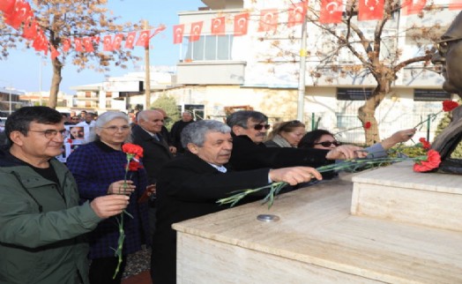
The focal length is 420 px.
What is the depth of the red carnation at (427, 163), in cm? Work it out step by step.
Endpoints: (416, 172), (437, 151)
True size ≈ 14.7 cm
Size in the image = √((437 − 416)² + (172 − 151)²) = 30 px
Distance = focal length × true size ÷ size in the image = 420 × 14.7 ÷ 30 = 205.8 cm
